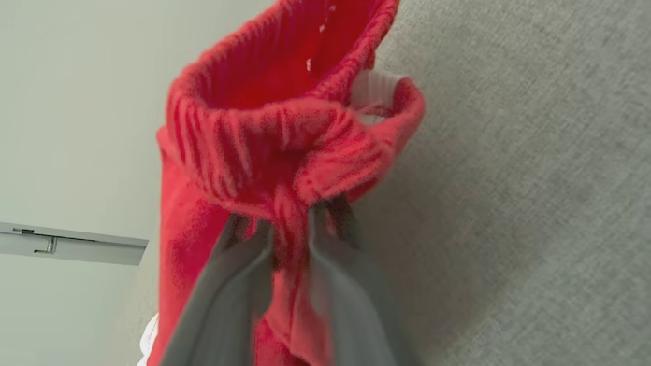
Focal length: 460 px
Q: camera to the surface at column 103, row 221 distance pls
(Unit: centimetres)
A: 83.3cm
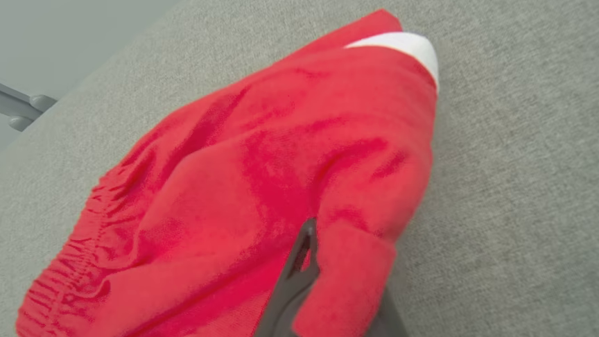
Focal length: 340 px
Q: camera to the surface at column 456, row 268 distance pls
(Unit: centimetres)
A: 10.4cm
